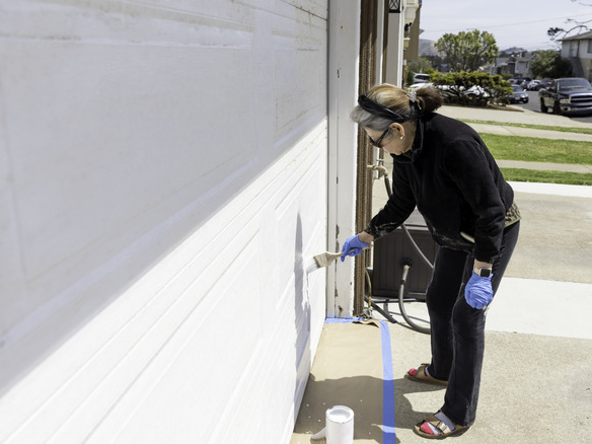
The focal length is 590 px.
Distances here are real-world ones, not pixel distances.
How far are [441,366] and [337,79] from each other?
1.94 m

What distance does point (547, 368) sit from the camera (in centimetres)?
382

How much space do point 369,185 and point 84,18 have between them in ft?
12.8

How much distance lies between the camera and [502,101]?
29.6 meters

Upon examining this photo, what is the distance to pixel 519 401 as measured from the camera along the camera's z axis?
3.45 m

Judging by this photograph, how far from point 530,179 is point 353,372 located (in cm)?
727

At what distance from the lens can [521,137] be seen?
1649 cm

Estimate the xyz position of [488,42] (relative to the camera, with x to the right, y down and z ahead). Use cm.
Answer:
(1731, -1622, 5337)

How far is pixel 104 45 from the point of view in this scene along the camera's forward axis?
39.6 inches

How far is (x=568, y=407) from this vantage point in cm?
341

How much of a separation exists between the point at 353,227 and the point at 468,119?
1860 cm

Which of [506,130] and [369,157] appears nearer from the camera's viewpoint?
[369,157]

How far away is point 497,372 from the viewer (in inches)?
149

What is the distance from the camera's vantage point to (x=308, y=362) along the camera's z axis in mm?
3620

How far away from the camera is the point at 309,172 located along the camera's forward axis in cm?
340

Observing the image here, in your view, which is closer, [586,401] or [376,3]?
[586,401]

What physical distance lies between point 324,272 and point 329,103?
1.20m

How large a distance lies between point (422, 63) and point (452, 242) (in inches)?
2772

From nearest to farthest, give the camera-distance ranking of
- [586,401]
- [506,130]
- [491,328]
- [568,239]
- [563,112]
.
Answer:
[586,401], [491,328], [568,239], [506,130], [563,112]

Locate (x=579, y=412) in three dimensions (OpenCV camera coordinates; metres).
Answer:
(1.60, 1.07, 3.36)

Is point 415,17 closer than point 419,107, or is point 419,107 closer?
point 419,107

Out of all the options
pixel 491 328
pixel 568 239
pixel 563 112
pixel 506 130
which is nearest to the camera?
pixel 491 328

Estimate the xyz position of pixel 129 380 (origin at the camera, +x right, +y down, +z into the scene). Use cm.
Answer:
(-32, 31, 113)
